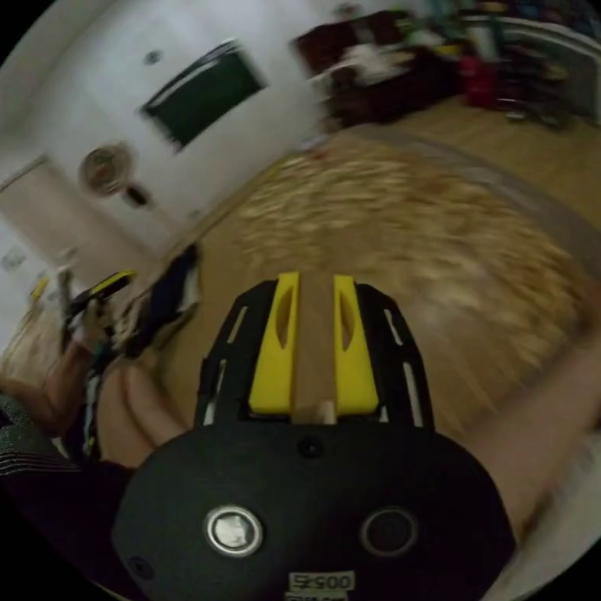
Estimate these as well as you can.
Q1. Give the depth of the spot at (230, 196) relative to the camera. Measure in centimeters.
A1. 232.2 centimeters

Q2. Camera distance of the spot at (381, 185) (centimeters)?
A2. 47.5 centimeters

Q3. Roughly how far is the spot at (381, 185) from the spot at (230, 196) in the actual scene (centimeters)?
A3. 232.0 centimeters

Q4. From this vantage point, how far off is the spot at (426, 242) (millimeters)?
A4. 350 millimeters

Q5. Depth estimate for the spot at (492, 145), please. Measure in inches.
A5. 32.9 inches

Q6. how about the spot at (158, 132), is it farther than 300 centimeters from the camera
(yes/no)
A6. no

